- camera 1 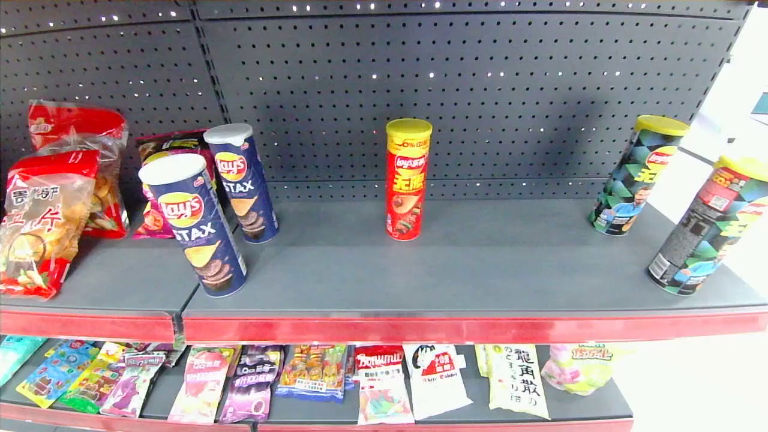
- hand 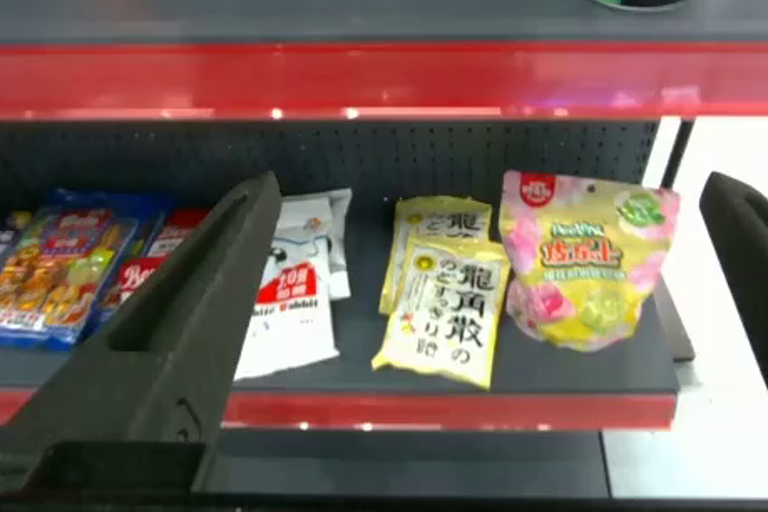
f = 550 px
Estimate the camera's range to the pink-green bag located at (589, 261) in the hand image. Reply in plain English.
By my estimate, the pink-green bag located at (589, 261) in the hand image is 564 mm from the camera.
